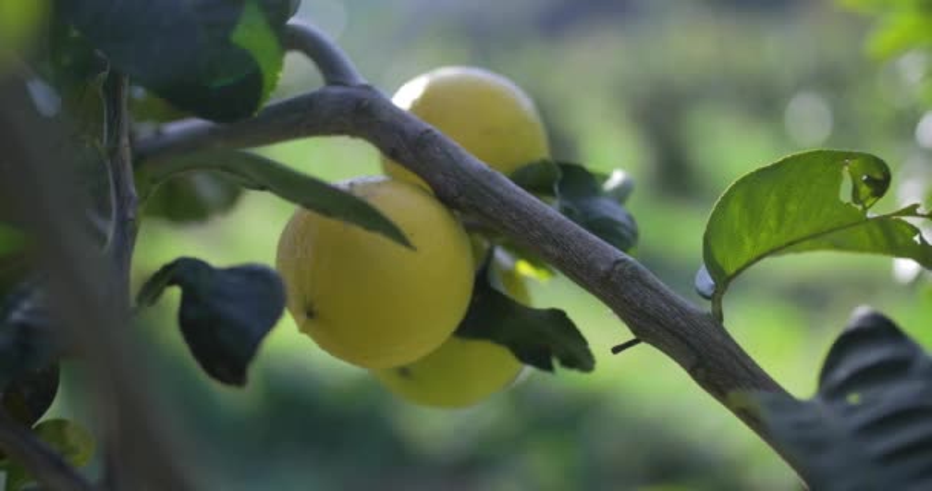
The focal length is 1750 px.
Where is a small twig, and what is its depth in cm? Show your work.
Location: (121, 181)
Edge pixels: (112, 71), (127, 307)
Apparent size = sqrt((127 - 112)^2 + (307 - 71)^2) = 236 px
Actual size: about 7.8 cm
Distance = focal length * actual size / apparent size = 1750 * 7.8 / 236 = 57.8 cm
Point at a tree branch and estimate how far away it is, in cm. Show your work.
Location: (500, 215)
Edge pixels: (173, 123), (781, 390)
Apparent size = sqrt((781 - 173)^2 + (390 - 123)^2) = 664 px
Actual size: about 22.3 cm
Distance = focal length * actual size / apparent size = 1750 * 22.3 / 664 = 58.8 cm
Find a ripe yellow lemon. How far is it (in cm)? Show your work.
Location: (377, 276)
Edge pixels: (287, 289), (471, 266)
Apparent size = sqrt((471 - 287)^2 + (289 - 266)^2) = 185 px
Actual size: about 6.4 cm
Distance = focal length * actual size / apparent size = 1750 * 6.4 / 185 = 60.5 cm
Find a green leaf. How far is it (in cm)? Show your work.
Location: (275, 184)
Edge pixels: (140, 166), (410, 243)
Apparent size = sqrt((410 - 140)^2 + (243 - 166)^2) = 281 px
Actual size: about 9.0 cm
Distance = focal length * actual size / apparent size = 1750 * 9.0 / 281 = 56.0 cm
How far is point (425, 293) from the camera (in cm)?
60.4
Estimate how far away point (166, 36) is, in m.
0.546
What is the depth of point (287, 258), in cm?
62.2
